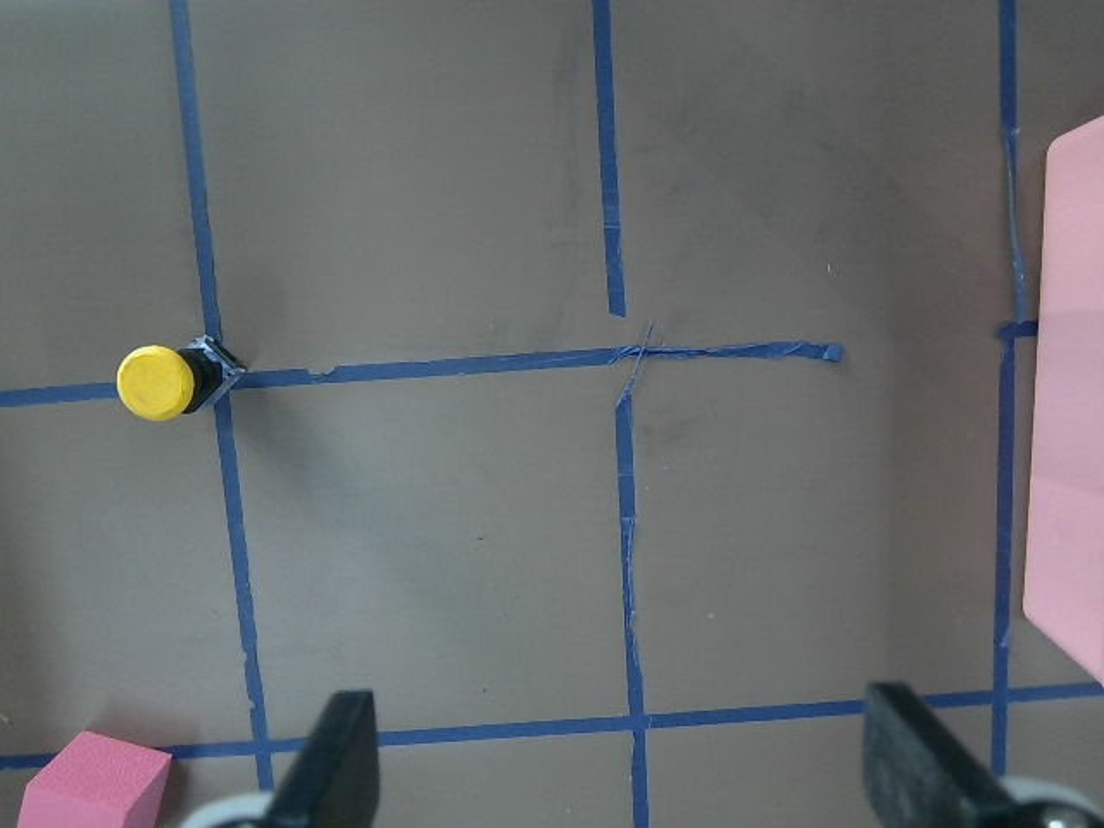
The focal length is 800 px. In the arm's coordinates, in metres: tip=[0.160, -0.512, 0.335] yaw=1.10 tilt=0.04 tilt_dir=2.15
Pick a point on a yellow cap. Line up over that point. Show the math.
Yellow cap: at (156, 380)
Going straight down, the gripper lands at: (570, 472)
Gap right in the picture ~ -0.211 m
Gap up in the picture ~ 0.064 m
Picture right, in the arm's axes = (cos(yaw), sin(yaw)) = (cos(1.10), sin(1.10)) = (0.454, 0.891)
Picture up, in the arm's axes = (-sin(yaw), cos(yaw)) = (-0.891, 0.454)
Move = gap right * picture right + gap up * picture up = -0.211 * (0.454, 0.891) + 0.064 * (-0.891, 0.454) = (-0.153, -0.159) m
Goal = tip + move = (0.160, -0.512) + (-0.153, -0.159) = (0.007, -0.671) m
Length of the move = sqrt((-0.153)**2 + (-0.159)**2) = 0.221 m
Lined up before moving (within 0.02 m)? 0.221 >= 0.02, so no
